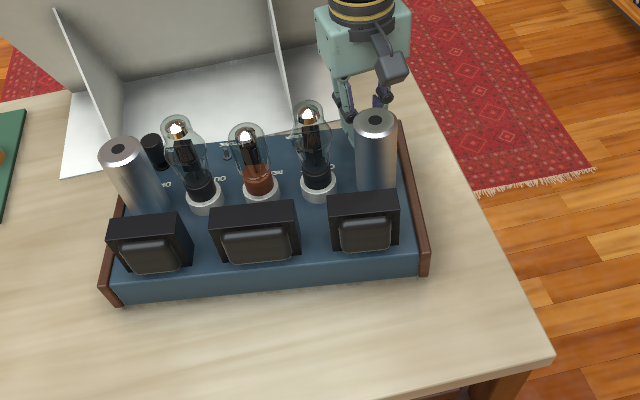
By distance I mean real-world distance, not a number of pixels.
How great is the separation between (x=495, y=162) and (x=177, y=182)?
51.82 inches

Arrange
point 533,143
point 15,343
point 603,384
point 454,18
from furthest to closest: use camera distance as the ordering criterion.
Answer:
point 454,18 → point 533,143 → point 603,384 → point 15,343

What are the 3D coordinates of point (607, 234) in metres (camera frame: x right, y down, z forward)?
(0.833, 0.100, 1.506)

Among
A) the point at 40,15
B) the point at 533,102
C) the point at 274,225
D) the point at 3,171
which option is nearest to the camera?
the point at 274,225

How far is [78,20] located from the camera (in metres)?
0.65

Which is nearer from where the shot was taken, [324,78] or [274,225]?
[274,225]

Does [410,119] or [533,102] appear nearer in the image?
[410,119]

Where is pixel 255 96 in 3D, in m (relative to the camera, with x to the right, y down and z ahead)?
(-0.098, -0.158, 0.793)

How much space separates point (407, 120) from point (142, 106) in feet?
1.33

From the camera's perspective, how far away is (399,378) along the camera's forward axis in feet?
1.68

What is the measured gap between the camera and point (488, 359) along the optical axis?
1.688 ft

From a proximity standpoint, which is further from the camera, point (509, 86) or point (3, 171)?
point (509, 86)

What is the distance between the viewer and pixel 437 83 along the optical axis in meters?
1.98

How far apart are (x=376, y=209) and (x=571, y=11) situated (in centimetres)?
212.2

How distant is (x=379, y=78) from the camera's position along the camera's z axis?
478 mm

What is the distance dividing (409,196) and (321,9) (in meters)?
0.22

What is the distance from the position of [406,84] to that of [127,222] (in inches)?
18.11

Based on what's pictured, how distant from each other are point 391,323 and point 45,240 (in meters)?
0.45

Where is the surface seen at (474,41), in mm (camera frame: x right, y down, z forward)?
(629, -645, 2116)

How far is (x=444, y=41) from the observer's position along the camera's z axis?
213.5 cm

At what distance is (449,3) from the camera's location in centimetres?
230.1

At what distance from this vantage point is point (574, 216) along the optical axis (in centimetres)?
155.5

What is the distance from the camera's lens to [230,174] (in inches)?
24.84
